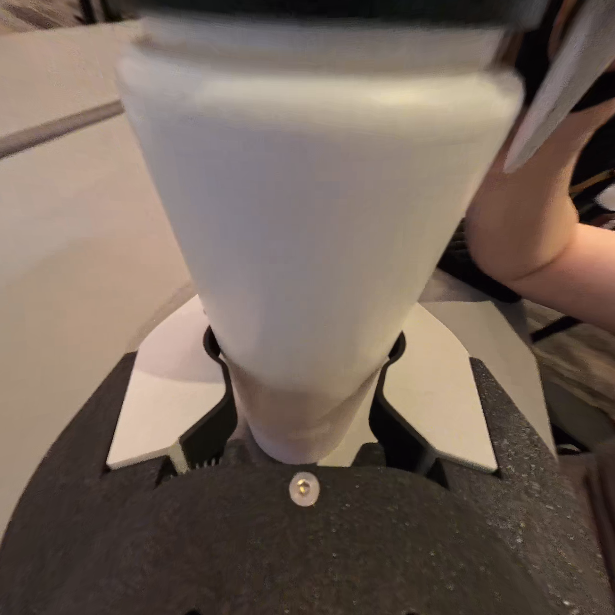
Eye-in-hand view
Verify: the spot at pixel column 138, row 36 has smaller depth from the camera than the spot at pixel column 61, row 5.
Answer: Yes
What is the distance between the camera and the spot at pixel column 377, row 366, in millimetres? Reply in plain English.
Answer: 91 mm or so.
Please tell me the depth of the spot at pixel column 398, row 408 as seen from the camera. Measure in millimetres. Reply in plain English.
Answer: Roughly 69 mm from the viewpoint.
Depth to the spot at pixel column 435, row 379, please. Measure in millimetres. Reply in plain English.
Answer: 78 mm from the camera.
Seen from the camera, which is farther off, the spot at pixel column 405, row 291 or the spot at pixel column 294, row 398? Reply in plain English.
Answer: Looks like the spot at pixel column 294, row 398.
